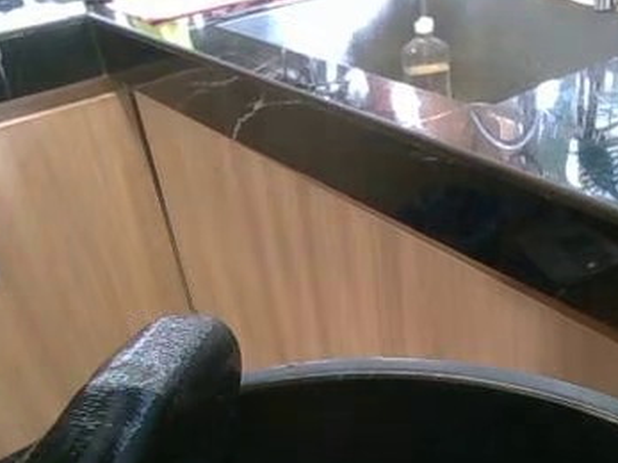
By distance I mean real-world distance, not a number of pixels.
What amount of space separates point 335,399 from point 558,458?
0.239ft

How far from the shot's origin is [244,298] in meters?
1.193

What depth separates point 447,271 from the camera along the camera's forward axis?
2.193 feet

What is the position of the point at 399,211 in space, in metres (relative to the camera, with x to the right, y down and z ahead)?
(0.090, -0.020, 0.714)

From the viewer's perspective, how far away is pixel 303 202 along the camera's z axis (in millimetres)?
883

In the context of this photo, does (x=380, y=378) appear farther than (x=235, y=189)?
No

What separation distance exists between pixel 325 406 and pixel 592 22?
90.9 centimetres

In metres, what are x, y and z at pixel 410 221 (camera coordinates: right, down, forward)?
(0.100, -0.009, 0.703)

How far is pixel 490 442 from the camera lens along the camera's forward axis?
0.221m

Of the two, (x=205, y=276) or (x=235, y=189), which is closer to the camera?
(x=235, y=189)

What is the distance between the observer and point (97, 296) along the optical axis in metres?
1.418

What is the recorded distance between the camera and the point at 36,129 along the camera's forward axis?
4.087 ft

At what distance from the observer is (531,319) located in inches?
22.58

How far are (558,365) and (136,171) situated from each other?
973 millimetres

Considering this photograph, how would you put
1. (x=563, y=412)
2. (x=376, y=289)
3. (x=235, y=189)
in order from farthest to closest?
(x=235, y=189), (x=376, y=289), (x=563, y=412)

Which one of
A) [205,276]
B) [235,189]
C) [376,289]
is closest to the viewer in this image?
[376,289]

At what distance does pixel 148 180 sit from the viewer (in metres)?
1.386

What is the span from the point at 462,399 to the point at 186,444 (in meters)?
0.154

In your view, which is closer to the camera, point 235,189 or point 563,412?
point 563,412

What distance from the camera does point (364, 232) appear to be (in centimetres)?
79.1

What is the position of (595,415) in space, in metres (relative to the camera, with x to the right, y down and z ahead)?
(0.082, 0.053, 0.196)

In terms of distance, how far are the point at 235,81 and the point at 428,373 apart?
735 millimetres

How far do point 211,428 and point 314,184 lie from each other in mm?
762
